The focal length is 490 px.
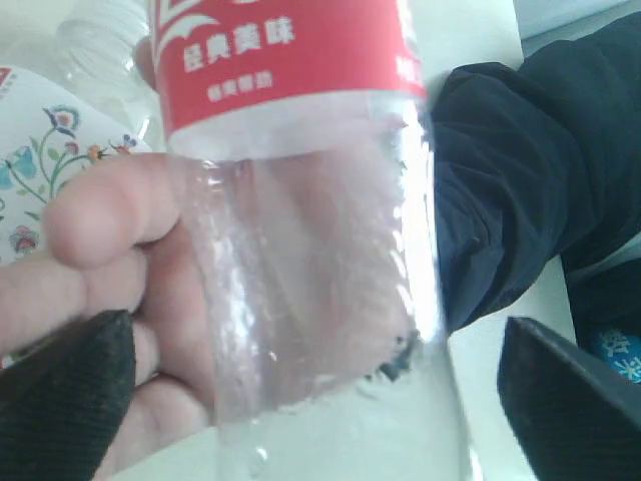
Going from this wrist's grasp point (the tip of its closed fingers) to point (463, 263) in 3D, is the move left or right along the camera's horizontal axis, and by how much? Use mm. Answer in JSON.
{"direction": "right", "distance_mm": 86}

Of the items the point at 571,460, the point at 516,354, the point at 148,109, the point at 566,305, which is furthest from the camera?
the point at 566,305

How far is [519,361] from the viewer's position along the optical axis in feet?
0.364

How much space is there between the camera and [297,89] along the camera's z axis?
0.302 ft

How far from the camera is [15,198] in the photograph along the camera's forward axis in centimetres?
14.4

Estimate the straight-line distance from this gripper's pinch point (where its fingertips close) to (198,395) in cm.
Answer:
3.9

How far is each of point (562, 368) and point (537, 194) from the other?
0.898 ft

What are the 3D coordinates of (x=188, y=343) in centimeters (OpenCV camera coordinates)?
(-3.4, 3.2, 12.8)

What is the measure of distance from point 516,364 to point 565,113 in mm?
328

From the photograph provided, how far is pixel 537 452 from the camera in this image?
103 millimetres

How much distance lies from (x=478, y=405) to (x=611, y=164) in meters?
0.228

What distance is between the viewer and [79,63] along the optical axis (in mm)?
228

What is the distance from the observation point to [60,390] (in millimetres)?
88

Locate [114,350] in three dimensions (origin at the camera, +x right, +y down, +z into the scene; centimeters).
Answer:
(-4.4, 2.8, 10.7)

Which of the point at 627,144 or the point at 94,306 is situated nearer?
the point at 94,306

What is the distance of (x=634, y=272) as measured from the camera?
54.7 cm

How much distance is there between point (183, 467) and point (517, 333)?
0.193 metres

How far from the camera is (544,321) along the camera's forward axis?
1.749ft

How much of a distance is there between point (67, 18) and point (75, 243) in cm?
17.8

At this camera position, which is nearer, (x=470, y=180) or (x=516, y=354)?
(x=516, y=354)

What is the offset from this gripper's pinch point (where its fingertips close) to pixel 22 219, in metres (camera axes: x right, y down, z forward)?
(-0.088, -0.031, 0.025)

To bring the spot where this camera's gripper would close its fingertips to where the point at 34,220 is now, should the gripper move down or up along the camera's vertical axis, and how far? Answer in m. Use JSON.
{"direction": "up", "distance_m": 0.031}

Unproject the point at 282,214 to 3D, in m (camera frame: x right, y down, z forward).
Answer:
(-0.007, -0.001, 0.102)

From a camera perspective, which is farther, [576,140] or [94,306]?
[576,140]

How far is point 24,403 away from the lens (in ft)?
0.254

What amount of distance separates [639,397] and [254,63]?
0.088 metres

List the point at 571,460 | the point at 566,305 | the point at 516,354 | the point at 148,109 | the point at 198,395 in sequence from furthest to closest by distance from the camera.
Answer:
1. the point at 566,305
2. the point at 148,109
3. the point at 198,395
4. the point at 516,354
5. the point at 571,460
